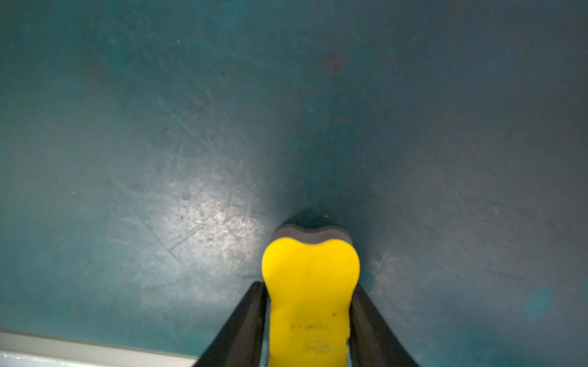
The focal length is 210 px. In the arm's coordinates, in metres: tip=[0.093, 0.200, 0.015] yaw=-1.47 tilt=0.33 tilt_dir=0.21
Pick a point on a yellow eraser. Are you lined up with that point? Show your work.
Yellow eraser: pixel (310, 261)
Spot straight below the gripper: (307, 299)
Gap right in the picture ≈ 0.001 m
Gap up in the picture ≈ 0.026 m
Picture right, in the arm's axes = (cos(yaw), sin(yaw)) = (cos(-1.47), sin(-1.47)) = (0.101, -0.995)
Picture up, in the arm's axes = (-sin(yaw), cos(yaw)) = (0.995, 0.101)
Move = gap right * picture right + gap up * picture up = 0.001 * (0.101, -0.995) + 0.026 * (0.995, 0.101) = (0.026, 0.002) m
New position = tip + move = (0.093, 0.200) + (0.026, 0.002) = (0.119, 0.202) m
Distance to move = sqrt(0.026^2 + 0.002^2) = 0.026 m
Lined up (within 0.02 m)? 0.026 >= 0.02, so no
